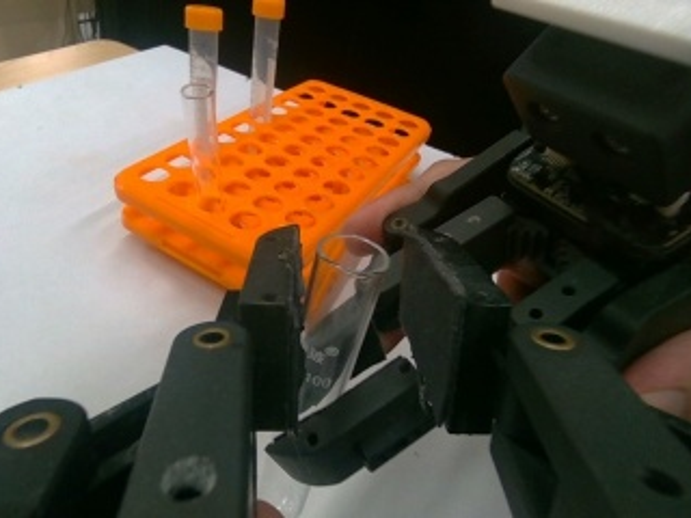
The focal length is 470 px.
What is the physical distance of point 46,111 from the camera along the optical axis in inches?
15.07

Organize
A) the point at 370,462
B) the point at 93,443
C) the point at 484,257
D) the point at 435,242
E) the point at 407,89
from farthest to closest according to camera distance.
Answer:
the point at 407,89 > the point at 484,257 > the point at 370,462 > the point at 435,242 > the point at 93,443

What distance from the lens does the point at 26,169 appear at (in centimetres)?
32.1

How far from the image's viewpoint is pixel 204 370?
0.215ft

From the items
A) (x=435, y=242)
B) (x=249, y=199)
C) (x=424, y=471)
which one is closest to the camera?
(x=435, y=242)

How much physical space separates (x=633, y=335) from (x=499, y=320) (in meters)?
0.047

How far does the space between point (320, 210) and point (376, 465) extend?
0.579 ft

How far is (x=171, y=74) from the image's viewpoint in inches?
19.27

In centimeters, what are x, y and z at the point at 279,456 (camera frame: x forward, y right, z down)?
(10.9, -1.6, 4.6)

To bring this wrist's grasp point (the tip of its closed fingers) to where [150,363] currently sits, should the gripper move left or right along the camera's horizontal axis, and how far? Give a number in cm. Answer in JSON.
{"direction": "left", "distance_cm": 9.9}

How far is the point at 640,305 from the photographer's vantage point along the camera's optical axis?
108mm

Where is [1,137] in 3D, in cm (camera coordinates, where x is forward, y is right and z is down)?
(34.3, -27.0, -9.6)

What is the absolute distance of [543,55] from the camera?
12.6 cm

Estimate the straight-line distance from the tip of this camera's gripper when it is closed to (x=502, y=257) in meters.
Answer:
0.063

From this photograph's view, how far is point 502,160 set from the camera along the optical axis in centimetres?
15.6

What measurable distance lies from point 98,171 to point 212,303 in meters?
0.157

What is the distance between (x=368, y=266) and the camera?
0.342 feet

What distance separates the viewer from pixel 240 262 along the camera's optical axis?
0.241m

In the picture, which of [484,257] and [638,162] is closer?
[638,162]

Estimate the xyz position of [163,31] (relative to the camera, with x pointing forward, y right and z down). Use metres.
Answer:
(1.271, -0.513, -0.641)

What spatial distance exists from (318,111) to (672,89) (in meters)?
0.301

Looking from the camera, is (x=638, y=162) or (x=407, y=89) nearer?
(x=638, y=162)

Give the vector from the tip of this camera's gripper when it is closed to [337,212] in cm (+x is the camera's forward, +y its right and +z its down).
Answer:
(16.4, -0.5, -2.9)

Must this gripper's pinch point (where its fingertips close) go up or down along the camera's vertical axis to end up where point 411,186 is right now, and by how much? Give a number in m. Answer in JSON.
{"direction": "up", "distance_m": 0.027}

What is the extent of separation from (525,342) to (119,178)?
25.0cm

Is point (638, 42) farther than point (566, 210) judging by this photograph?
No

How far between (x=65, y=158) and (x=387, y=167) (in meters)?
0.243
